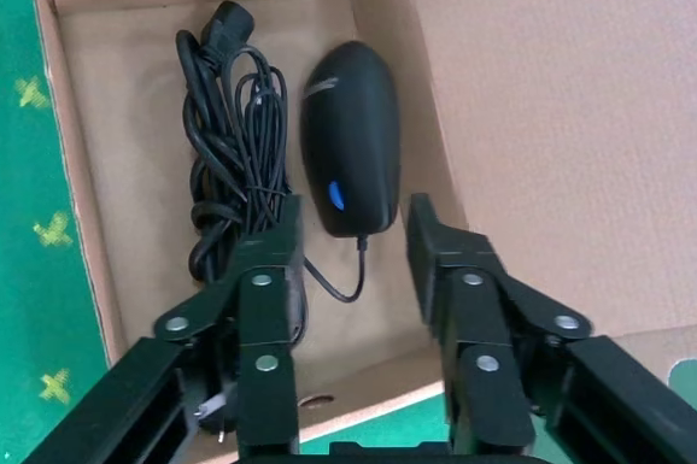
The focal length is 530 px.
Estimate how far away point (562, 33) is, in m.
0.242
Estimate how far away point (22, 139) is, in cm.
25.2
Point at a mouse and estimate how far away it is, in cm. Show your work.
Pixel: (351, 101)
Opposite edges: (350, 41), (350, 236)
Size in the image = 236 - 41 = 195 px
Real size: about 10.3 cm
Depth = focal length * real size / size in the image = 530 * 10.3 / 195 = 28.0 cm
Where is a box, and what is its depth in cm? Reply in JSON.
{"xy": [607, 47], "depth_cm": 23.8}
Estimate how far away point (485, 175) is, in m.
0.257
